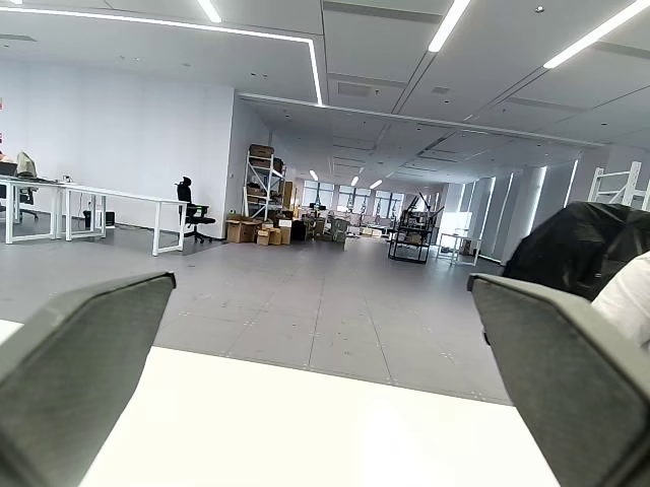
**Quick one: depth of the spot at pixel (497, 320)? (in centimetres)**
around 8.5 cm

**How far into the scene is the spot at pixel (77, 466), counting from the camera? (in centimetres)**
around 6.6 cm

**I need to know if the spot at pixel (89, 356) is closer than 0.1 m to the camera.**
yep

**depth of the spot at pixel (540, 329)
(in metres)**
around 0.067 m

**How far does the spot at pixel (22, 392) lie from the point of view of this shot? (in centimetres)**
around 5.4 cm

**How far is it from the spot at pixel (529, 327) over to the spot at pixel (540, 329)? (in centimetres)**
around 0.4 cm

